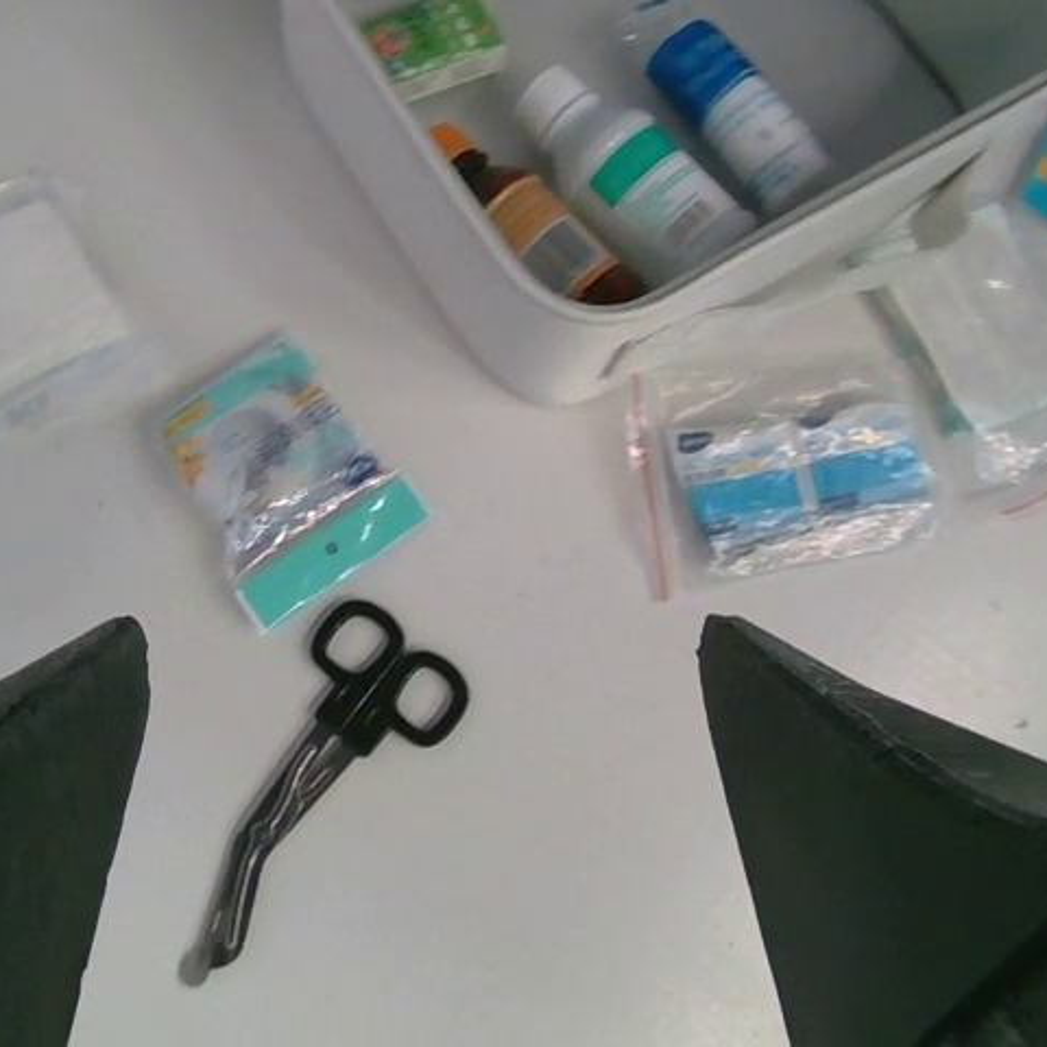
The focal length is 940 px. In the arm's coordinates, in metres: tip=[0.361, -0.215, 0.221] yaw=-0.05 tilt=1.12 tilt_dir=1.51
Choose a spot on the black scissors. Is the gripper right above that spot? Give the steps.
Black scissors: at (323, 766)
Going straight down, the gripper lands at: (417, 708)
Offset right in the image ≈ -0.034 m
Offset up in the image ≈ -0.021 m
Image right, in the arm's axes = (cos(yaw), sin(yaw)) = (cos(-0.05), sin(-0.05)) = (0.999, -0.050)
Image up, in the arm's axes = (-sin(yaw), cos(yaw)) = (0.050, 0.999)
Move = offset right × image right + offset up × image up = -0.034 × (0.999, -0.050) + (-0.021) × (0.050, 0.999) = (-0.035, -0.019) m
Goal = tip + move = (0.361, -0.215) + (-0.035, -0.019) = (0.326, -0.234) m
Length of the move = √((-0.035)² + (-0.019)²) = 0.040 m
Lined up (within 0.02 m)? 0.040 ≥ 0.02, so no
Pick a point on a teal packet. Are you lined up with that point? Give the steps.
Teal packet: at (291, 494)
Going straight down, the gripper lands at: (417, 708)
Offset right in the image ≈ -0.047 m
Offset up in the image ≈ 0.078 m
Image right, in the arm's axes = (cos(yaw), sin(yaw)) = (cos(-0.05), sin(-0.05)) = (0.999, -0.050)
Image up, in the arm's axes = (-sin(yaw), cos(yaw)) = (0.050, 0.999)
Move = offset right × image right + offset up × image up = -0.047 × (0.999, -0.050) + 0.078 × (0.050, 0.999) = (-0.043, 0.080) m
Goal = tip + move = (0.361, -0.215) + (-0.043, 0.080) = (0.318, -0.135) m
Length of the move = √((-0.043)² + 0.080²) = 0.091 m
Lined up (within 0.02 m)? 0.091 ≥ 0.02, so no
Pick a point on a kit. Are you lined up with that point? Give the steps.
Kit: at (419, 243)
Going straight down, the gripper lands at: (417, 708)
Offset right in the image ≈ 0.000 m
Offset up in the image ≈ 0.173 m
Image right, in the arm's axes = (cos(yaw), sin(yaw)) = (cos(-0.05), sin(-0.05)) = (0.999, -0.050)
Image up, in the arm's axes = (-sin(yaw), cos(yaw)) = (0.050, 0.999)
Move = offset right × image right + offset up × image up = 0.000 × (0.999, -0.050) + 0.173 × (0.050, 0.999) = (0.009, 0.173) m
Goal = tip + move = (0.361, -0.215) + (0.009, 0.173) = (0.370, -0.042) m
Length of the move = √(0.009² + 0.173²) = 0.173 m
Lined up (within 0.02 m)? 0.173 ≥ 0.02, so no
